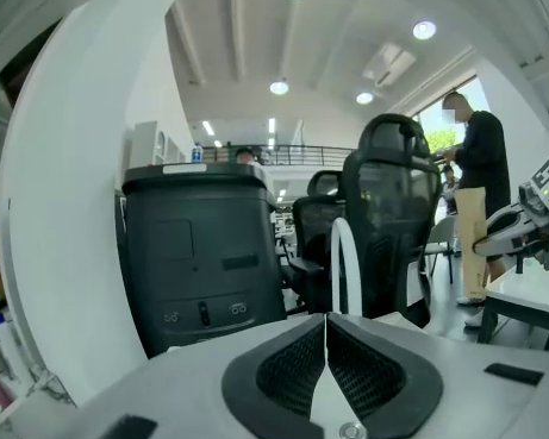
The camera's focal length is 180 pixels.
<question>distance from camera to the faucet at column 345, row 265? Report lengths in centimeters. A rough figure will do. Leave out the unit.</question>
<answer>19</answer>
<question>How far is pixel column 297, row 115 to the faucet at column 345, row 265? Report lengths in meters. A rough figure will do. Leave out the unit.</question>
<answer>6.61</answer>
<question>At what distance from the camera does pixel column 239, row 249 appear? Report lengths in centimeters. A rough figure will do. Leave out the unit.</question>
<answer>61</answer>
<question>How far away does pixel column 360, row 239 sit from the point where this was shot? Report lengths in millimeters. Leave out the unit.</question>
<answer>495</answer>
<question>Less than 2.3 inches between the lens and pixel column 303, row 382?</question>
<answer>nope</answer>
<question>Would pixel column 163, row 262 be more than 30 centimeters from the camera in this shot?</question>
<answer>yep</answer>
